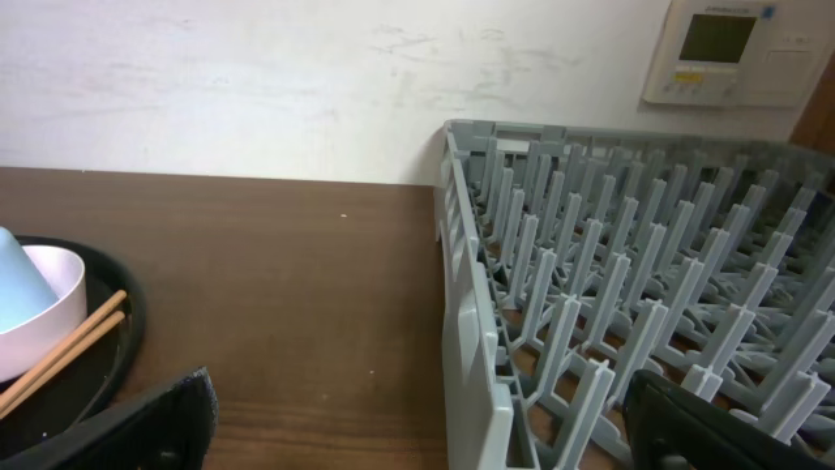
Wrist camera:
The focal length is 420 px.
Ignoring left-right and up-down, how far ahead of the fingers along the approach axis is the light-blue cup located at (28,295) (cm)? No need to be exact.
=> Ignoring sideways offset, the light-blue cup located at (28,295) is ahead of the fingertips along the gripper's pointing direction by 17 cm.
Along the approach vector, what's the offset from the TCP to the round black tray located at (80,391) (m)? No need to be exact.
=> For the fingertips to be even with the round black tray located at (80,391), the arm must advance 0.14 m.
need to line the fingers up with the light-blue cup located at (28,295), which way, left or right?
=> For alignment with the light-blue cup located at (28,295), the direction of travel is left.
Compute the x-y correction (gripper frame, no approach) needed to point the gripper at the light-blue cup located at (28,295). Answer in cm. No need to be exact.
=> In gripper coordinates, pointing the fingers straight at the light-blue cup located at (28,295) calls for a shift of 27 cm to the left and 9 cm down.
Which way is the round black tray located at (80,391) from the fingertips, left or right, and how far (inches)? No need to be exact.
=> The off-center distance of the round black tray located at (80,391) from the gripper centerline is 9 in to the left.
